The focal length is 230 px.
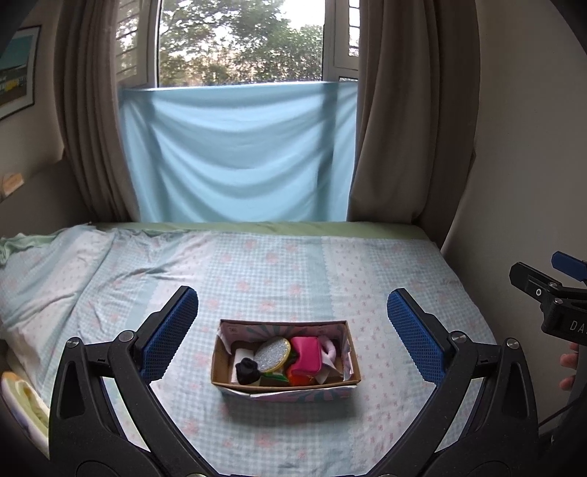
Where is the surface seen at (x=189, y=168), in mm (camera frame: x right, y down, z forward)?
(-556, -299, 1090)

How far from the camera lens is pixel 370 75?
0.700 m

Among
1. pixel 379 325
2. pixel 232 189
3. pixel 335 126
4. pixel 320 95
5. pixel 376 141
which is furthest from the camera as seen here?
pixel 232 189

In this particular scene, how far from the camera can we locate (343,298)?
2.253ft

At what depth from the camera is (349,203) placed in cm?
105.8

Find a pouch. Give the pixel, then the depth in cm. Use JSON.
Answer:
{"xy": [305, 355], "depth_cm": 44.7}

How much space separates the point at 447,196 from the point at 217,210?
48.22 inches

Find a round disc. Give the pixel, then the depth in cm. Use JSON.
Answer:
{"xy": [272, 354], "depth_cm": 46.9}

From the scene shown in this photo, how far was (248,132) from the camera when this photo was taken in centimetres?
101.5

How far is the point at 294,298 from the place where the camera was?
68.8cm

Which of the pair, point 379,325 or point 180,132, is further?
point 180,132

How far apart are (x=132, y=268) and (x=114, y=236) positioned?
0.996ft

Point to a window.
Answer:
(241, 40)

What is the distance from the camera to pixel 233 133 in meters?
1.010

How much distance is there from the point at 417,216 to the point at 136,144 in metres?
1.558

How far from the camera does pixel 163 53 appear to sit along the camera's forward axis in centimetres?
76.6

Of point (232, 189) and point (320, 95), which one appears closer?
point (320, 95)

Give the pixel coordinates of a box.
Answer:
[285, 383]

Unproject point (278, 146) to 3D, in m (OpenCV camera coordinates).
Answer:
(-0.078, -0.379, 1.059)

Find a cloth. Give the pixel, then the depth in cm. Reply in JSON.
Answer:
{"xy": [238, 150], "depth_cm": 106.2}

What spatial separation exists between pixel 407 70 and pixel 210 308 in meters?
1.110

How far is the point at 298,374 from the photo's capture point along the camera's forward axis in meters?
0.428

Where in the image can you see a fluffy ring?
[328, 347]
